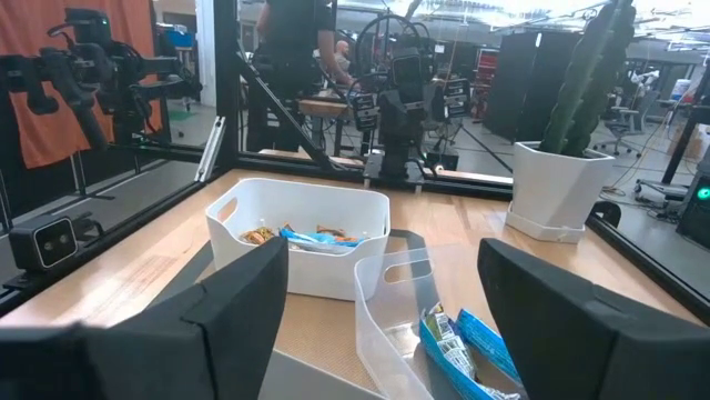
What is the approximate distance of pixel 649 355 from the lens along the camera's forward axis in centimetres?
5.3

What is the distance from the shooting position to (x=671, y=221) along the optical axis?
312.1 cm

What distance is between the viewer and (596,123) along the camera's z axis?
0.545 metres

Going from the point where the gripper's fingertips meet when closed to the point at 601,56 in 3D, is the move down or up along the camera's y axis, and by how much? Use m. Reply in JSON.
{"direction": "up", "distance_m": 0.223}

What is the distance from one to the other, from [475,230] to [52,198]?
110.39 inches

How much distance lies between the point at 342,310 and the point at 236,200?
0.233 m

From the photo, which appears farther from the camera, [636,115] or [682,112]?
[636,115]

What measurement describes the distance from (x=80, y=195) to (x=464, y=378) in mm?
3110

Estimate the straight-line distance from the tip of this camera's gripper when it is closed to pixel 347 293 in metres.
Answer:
0.292

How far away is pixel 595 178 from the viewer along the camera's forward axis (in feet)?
1.783

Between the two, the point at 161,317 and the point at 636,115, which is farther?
the point at 636,115

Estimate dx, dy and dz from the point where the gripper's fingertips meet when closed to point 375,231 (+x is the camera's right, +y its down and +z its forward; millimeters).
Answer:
(18, 24, 380)

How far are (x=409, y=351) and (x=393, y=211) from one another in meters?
0.331

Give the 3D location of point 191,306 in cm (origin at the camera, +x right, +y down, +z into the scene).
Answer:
(-2.9, 1.9, 6.4)

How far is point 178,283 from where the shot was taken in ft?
1.284

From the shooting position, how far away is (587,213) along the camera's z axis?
572 mm

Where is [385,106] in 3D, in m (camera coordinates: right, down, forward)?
(0.050, -0.150, 0.578)

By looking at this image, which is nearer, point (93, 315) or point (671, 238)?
point (93, 315)

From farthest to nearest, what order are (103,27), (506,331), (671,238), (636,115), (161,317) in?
(636,115)
(671,238)
(103,27)
(506,331)
(161,317)

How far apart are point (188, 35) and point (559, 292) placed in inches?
178.57

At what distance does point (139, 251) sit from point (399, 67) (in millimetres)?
455

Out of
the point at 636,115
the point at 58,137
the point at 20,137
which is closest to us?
the point at 20,137

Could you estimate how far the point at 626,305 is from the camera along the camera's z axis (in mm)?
66

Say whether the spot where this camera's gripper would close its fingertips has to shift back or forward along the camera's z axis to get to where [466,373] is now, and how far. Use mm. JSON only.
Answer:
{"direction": "forward", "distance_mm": 167}

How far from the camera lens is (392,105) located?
0.570 metres

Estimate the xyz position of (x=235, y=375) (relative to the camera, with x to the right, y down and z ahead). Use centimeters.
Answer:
(-2.3, 3.4, 6.9)

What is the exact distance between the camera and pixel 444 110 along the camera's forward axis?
570 mm
